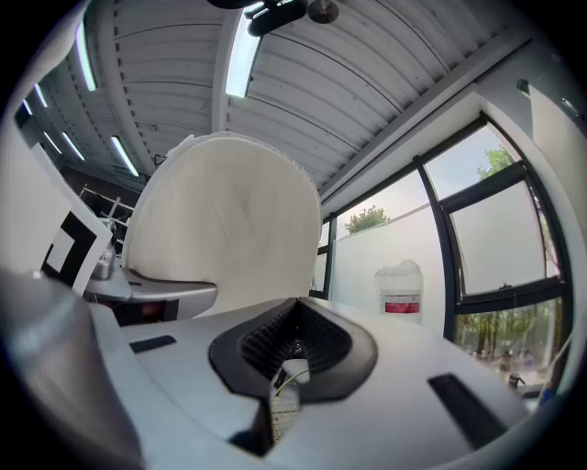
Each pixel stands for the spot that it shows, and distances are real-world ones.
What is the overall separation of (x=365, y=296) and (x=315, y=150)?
2.01 meters

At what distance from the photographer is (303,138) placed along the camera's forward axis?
159.8cm

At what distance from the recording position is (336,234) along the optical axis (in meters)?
2.45

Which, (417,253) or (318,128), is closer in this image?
(417,253)

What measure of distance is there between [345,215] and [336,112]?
62.89 inches

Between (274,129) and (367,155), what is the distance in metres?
1.19

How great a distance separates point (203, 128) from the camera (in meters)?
1.51

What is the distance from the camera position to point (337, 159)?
71.75 inches

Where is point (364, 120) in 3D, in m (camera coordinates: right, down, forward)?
(0.760, -1.232, 1.232)

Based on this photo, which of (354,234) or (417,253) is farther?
(354,234)

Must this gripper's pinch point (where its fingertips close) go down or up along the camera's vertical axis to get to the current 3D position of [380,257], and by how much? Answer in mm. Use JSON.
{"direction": "down", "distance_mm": 268}

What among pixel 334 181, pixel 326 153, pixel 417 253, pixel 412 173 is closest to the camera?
pixel 417 253

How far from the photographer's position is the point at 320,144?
5.414 feet

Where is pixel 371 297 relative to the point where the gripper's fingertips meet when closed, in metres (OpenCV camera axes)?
(0.874, 0.739, 1.317)

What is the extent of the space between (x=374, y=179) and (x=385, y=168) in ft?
0.74

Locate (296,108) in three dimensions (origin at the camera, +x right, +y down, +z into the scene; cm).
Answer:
(-0.2, -134.6, 125.2)

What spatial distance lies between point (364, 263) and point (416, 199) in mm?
983

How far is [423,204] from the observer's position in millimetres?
1110

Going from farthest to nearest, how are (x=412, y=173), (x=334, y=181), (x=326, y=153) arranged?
(x=334, y=181) > (x=326, y=153) > (x=412, y=173)

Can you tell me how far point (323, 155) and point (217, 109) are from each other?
1.45 meters

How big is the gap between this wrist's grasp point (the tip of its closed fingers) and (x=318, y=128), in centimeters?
187.1

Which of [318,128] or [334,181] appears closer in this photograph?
[318,128]

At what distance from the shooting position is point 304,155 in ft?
6.10

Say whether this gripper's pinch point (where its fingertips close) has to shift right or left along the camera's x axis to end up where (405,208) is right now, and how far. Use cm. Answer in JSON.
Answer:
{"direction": "right", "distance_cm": 121.3}

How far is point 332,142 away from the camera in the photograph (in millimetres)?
1592

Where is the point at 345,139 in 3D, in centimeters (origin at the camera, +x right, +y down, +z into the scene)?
(60.5, -114.1, 150.8)

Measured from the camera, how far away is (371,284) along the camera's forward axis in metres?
1.48
